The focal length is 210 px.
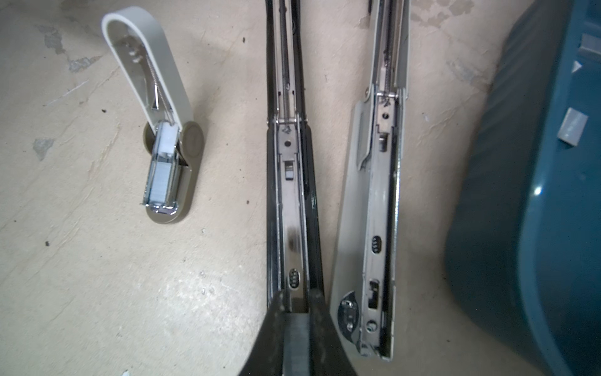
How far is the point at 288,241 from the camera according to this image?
0.374 ft

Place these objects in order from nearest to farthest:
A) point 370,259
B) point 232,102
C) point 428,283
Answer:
point 370,259 < point 428,283 < point 232,102

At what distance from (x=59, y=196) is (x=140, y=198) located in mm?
61

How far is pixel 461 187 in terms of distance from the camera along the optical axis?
5.33 inches

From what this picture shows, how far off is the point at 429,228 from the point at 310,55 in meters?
0.15

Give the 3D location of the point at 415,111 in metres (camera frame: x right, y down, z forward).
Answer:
(0.087, -0.051, 0.155)

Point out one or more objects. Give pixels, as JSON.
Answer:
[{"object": "flat grey strip", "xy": [296, 345]}]

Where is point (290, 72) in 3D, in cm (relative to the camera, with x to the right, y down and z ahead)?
(-0.4, -6.9, 13.9)

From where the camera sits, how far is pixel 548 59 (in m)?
0.10

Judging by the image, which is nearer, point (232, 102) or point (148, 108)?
point (148, 108)

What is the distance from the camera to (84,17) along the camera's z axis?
18.5cm

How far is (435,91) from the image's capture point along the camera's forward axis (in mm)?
158

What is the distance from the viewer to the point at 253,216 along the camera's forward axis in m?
0.15

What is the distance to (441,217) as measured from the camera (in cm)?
14.0

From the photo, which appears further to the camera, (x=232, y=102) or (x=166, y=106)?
(x=232, y=102)

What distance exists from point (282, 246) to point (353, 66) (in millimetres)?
138

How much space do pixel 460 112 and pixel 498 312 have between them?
12.4 cm

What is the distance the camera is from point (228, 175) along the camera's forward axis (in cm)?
15.2
